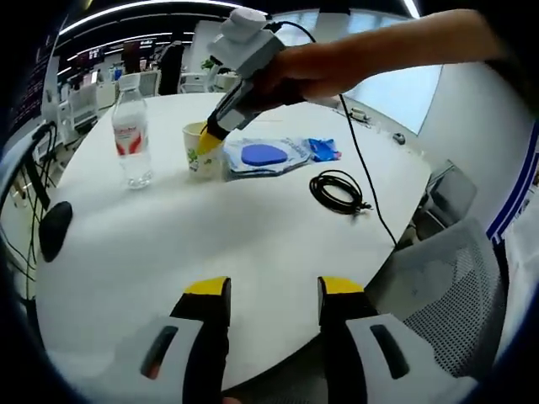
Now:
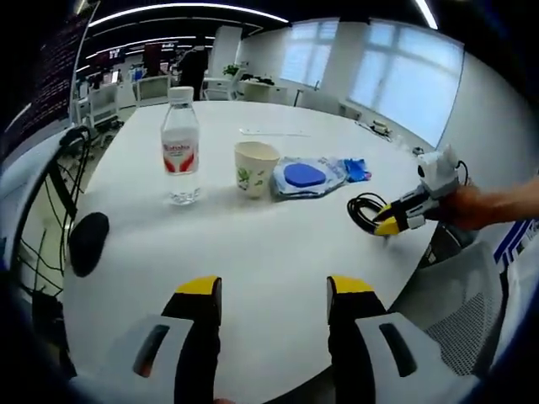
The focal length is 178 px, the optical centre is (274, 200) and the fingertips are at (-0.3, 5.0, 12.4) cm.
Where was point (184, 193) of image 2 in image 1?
[138, 176]
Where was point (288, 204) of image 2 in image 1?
[242, 182]
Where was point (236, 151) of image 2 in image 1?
[184, 132]
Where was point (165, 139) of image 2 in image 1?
[115, 123]
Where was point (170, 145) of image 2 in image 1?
[119, 128]
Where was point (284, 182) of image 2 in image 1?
[239, 161]
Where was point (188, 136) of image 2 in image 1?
[136, 119]
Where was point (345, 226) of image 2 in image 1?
[308, 205]
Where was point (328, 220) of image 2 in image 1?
[289, 199]
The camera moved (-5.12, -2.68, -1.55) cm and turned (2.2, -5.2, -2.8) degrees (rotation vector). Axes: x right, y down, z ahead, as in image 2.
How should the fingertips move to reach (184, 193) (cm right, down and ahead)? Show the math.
In image 1: (138, 176)
Lens distortion: too large to triangulate
Depth ≈ 24.2 cm
Right of the camera ≈ -13.6 cm
Down from the camera ≈ -1.1 cm
From the fingertips = (right, down, depth) - fingertips = (-13.6, -1.1, 24.2) - (-0.3, 5.0, 12.4) = (-13.3, -6.1, 11.8) cm
If I closed now, would that point be between the fingertips? no
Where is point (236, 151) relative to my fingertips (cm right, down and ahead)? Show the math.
In image 1: (184, 132)
Lens distortion: too large to triangulate
Depth ≈ 26.1 cm
Right of the camera ≈ -5.9 cm
Down from the camera ≈ -7.5 cm
From the fingertips = (right, down, depth) - fingertips = (-5.9, -7.5, 26.1) - (-0.3, 5.0, 12.4) = (-5.6, -12.5, 13.7) cm
If I closed now, would that point be between the fingertips? no
